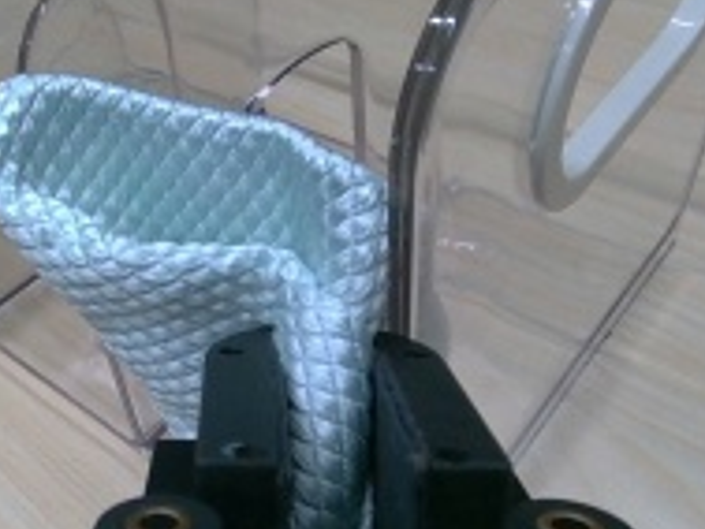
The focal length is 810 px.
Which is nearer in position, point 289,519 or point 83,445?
point 289,519

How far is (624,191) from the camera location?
11.17 inches

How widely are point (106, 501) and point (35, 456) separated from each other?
0.028m

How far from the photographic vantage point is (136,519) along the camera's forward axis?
0.065 m

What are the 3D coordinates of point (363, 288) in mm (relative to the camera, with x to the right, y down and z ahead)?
(1, 3, 101)

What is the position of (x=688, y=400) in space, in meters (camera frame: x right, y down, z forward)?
(0.086, 0.036, 0.221)

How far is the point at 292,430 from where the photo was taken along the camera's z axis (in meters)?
0.090

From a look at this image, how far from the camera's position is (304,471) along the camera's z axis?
0.289 feet

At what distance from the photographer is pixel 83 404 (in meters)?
0.226

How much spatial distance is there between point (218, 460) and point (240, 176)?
0.193ft

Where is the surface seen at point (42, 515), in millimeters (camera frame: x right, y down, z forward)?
(-81, 66, 199)

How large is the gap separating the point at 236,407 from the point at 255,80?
299mm

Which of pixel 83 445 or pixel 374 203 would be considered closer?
pixel 374 203

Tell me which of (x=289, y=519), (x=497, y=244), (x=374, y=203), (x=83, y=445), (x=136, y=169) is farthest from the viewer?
(x=497, y=244)

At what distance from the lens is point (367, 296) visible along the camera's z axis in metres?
0.101

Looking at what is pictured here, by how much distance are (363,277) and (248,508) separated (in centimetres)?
3.8

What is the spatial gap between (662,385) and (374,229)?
150 mm

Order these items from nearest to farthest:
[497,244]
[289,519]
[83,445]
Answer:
[289,519], [83,445], [497,244]

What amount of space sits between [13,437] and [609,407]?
6.43 inches

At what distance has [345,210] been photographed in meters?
0.105

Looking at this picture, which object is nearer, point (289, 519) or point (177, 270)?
point (289, 519)

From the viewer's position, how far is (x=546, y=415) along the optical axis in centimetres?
21.9

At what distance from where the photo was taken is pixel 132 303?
4.57 inches
